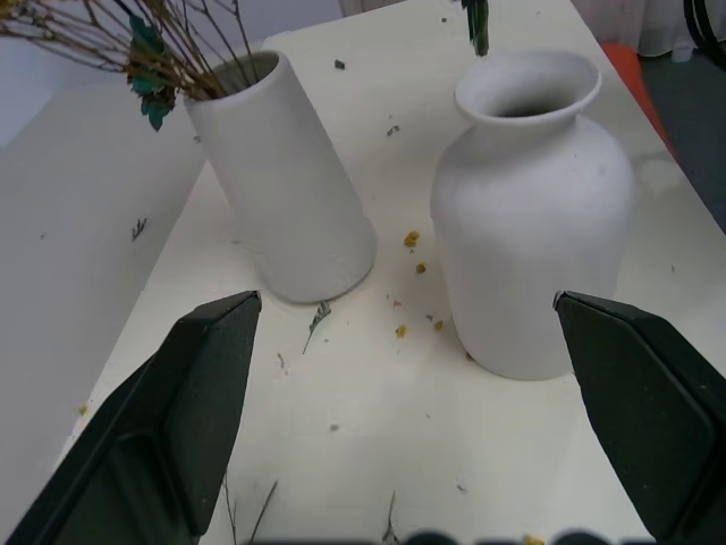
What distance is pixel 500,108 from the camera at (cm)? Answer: Depth: 16.6 cm.
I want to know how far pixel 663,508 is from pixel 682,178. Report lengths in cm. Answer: Approximately 28.0 cm.
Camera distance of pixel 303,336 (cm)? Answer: Looks like 27.5 cm.
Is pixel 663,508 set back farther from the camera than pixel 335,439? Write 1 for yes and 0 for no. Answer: 0
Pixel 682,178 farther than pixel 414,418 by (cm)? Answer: 5.8 cm, approximately.
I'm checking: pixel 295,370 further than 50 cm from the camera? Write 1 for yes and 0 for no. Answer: 0
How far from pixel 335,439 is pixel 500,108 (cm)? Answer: It comes to 17.0 cm.
